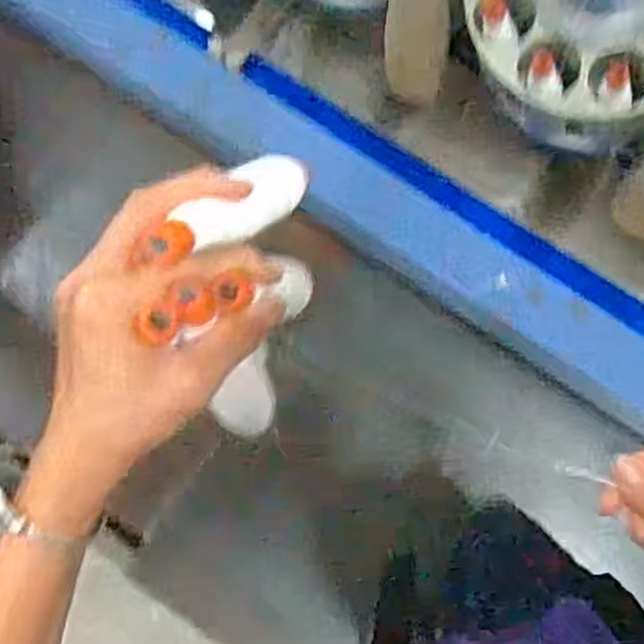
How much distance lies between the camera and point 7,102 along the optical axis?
5.631 feet

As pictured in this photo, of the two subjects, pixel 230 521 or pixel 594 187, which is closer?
pixel 594 187

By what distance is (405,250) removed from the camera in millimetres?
1471

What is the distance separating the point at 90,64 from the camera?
1600mm

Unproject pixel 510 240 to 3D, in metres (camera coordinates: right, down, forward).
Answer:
(0.355, -0.153, 1.396)

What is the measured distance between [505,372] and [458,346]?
10.7cm

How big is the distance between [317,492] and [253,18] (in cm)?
86.5

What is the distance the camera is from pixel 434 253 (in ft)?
4.78

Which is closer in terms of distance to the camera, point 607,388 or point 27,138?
point 607,388

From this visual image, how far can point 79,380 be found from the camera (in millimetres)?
356

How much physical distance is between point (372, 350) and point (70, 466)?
1182mm

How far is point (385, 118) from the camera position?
1.38m

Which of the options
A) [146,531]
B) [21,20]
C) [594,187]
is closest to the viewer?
[594,187]

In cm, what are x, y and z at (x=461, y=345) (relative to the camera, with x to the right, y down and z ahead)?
(27.5, 4.6, 147.1)

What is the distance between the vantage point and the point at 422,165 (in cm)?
141.0

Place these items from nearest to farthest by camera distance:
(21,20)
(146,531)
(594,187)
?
(594,187)
(146,531)
(21,20)

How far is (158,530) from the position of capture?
4.637 ft

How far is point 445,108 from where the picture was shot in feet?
4.42

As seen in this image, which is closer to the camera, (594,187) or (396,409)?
(594,187)

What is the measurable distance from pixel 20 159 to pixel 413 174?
2.965 feet

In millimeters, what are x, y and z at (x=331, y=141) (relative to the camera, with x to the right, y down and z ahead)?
(21, -335, 1421)

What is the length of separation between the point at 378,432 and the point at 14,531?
3.922 feet

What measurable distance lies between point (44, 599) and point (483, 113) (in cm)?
115.2
